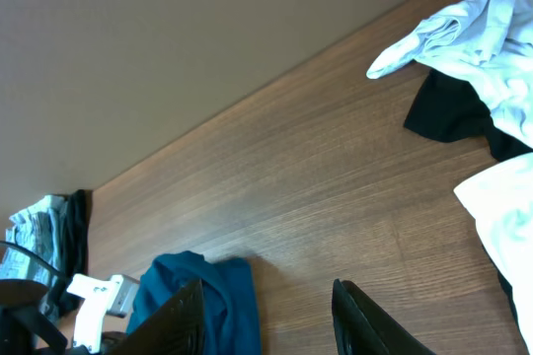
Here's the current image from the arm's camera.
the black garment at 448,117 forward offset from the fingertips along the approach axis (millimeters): 290
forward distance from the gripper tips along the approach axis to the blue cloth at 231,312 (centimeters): 22
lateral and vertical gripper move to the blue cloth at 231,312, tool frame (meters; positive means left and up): [0.06, -0.25]
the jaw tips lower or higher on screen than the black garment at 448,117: lower
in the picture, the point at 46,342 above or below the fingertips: below
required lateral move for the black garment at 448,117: right
